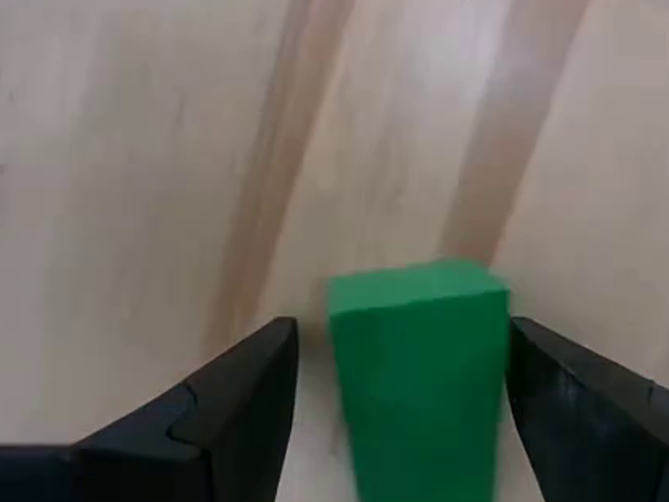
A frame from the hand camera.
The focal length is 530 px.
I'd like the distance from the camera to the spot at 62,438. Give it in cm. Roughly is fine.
11
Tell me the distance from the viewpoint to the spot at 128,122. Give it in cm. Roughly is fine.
10
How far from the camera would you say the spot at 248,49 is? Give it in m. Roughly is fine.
0.10
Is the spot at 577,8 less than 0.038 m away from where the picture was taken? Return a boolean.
false
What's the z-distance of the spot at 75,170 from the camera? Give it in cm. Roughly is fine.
10
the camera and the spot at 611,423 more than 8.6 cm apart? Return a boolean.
false
